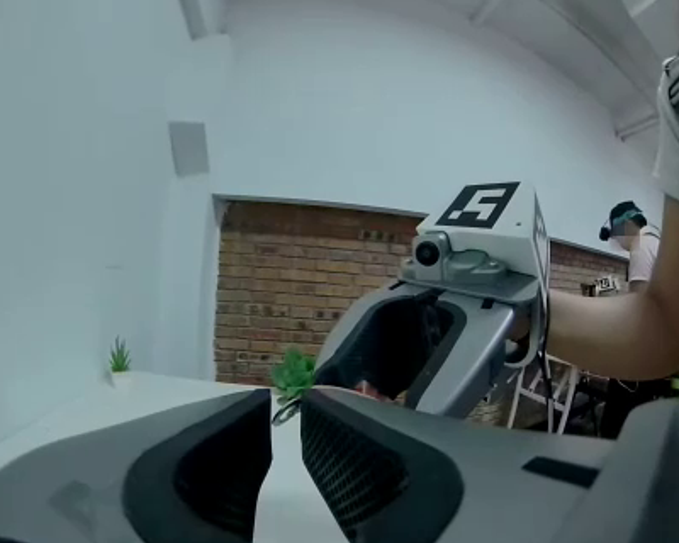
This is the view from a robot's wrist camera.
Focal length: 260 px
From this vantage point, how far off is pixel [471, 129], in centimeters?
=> 132 cm
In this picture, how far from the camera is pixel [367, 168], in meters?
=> 1.13 m
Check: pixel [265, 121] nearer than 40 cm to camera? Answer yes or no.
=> no
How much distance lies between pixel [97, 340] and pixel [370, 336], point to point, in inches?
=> 26 in
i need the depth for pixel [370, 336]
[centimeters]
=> 17 cm
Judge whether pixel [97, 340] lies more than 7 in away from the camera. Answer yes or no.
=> yes
